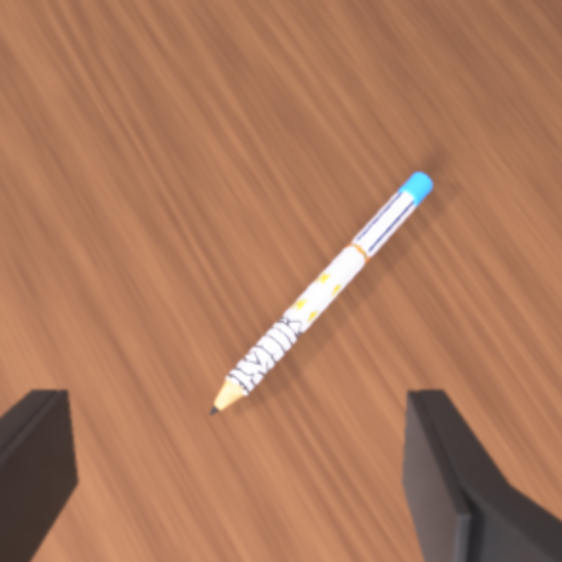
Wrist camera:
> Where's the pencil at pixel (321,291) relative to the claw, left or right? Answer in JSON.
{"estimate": "right"}
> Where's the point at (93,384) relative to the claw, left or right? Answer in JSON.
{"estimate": "left"}
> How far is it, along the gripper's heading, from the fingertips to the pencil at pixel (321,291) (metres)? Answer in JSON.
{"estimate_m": 0.118}
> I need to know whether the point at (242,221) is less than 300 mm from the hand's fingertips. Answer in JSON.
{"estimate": true}
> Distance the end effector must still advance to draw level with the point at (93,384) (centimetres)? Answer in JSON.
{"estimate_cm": 9.7}
